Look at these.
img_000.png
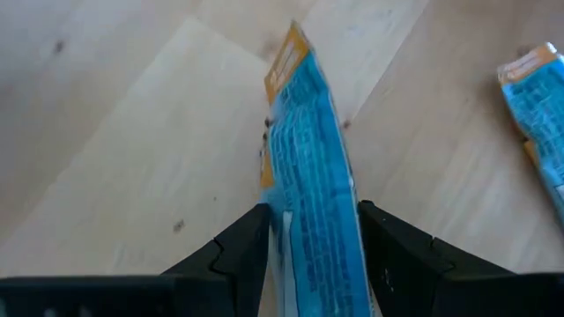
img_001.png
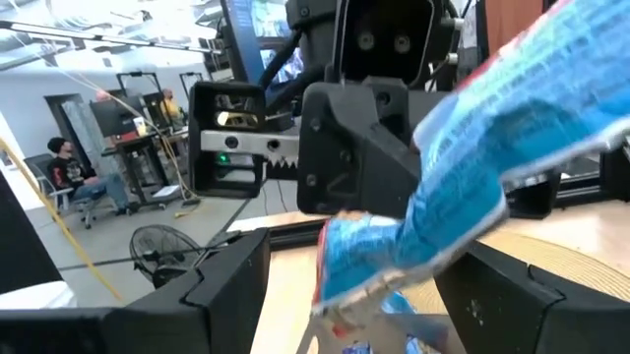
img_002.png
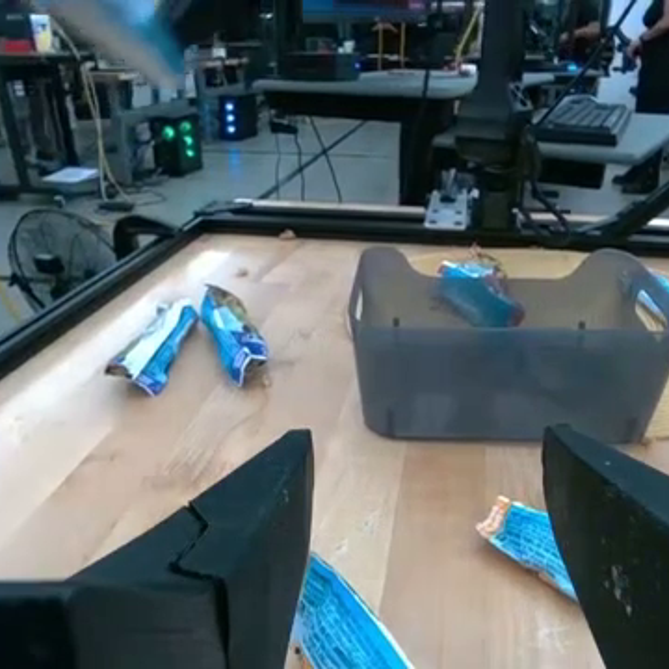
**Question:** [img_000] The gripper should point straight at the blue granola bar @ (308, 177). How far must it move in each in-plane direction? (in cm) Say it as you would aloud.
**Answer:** Zero centimetres to the left, then two centimetres up

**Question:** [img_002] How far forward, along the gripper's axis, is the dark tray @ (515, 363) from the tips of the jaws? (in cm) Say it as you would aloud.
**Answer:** Twenty-three centimetres

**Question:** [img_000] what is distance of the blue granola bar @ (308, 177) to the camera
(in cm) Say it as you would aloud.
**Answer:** Nine centimetres

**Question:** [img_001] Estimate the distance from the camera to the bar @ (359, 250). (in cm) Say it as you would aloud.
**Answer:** Nine centimetres

